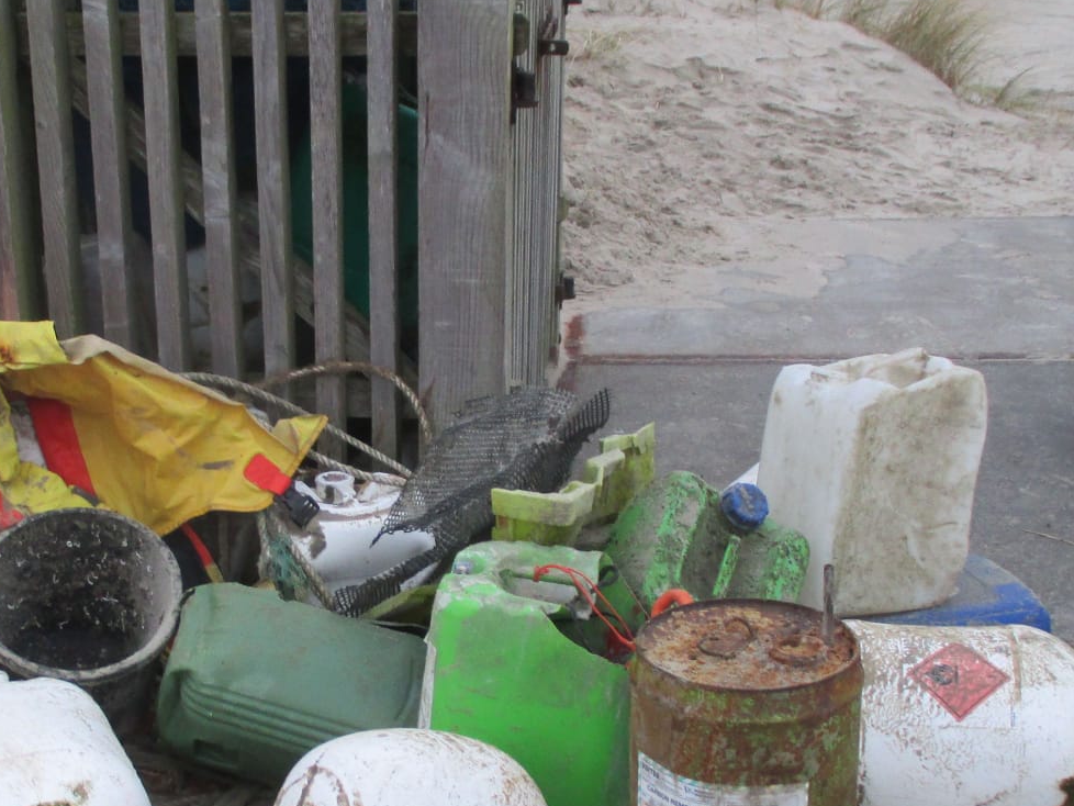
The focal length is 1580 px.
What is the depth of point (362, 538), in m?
3.641
